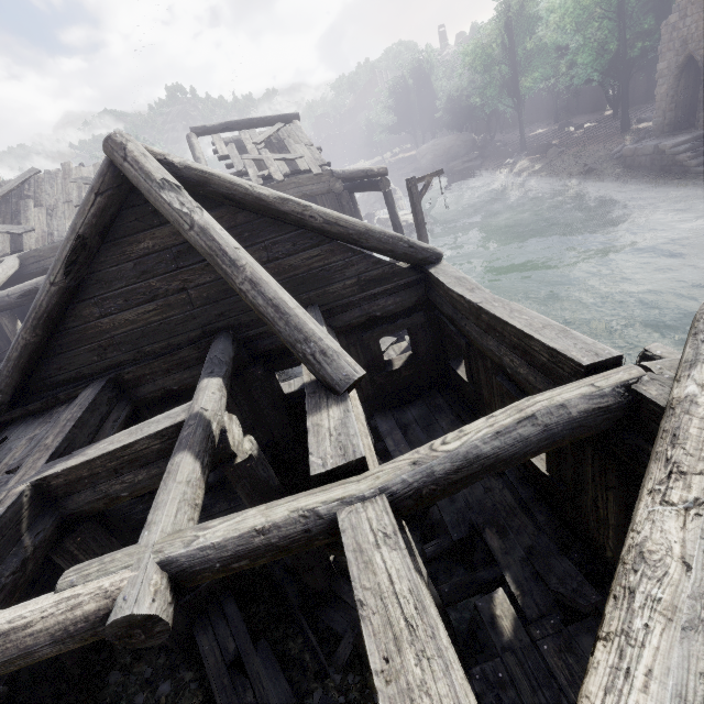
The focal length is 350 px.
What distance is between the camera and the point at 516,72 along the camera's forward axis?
104ft

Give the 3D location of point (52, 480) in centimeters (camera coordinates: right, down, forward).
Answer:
(-358, 153, 421)

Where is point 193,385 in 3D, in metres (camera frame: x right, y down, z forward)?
(-3.05, 0.64, 6.75)

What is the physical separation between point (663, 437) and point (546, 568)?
3468mm

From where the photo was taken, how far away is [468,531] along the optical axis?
5.27 meters

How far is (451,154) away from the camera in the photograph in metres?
42.1

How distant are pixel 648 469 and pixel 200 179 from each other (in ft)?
19.8

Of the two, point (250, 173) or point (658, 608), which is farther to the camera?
point (250, 173)

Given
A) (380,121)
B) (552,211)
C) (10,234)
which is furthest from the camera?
(380,121)

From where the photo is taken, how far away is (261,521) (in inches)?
105

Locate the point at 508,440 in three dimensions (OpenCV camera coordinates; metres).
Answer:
(1.20, 0.68, 2.68)

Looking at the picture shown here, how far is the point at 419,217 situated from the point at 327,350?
10.8m

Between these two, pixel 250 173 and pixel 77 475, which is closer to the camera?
pixel 77 475

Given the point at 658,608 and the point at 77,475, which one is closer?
the point at 658,608

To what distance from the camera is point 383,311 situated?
6938 mm

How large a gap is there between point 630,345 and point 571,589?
403 inches

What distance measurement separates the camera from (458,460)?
267 cm

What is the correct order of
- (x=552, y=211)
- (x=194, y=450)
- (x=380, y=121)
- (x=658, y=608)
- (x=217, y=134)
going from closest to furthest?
(x=658, y=608) → (x=194, y=450) → (x=217, y=134) → (x=552, y=211) → (x=380, y=121)

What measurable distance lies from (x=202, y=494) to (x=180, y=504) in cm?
35

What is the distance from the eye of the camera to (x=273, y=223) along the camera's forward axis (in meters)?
5.86

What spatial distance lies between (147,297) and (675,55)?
3081 cm

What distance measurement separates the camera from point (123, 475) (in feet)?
14.4

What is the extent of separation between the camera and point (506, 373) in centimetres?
469
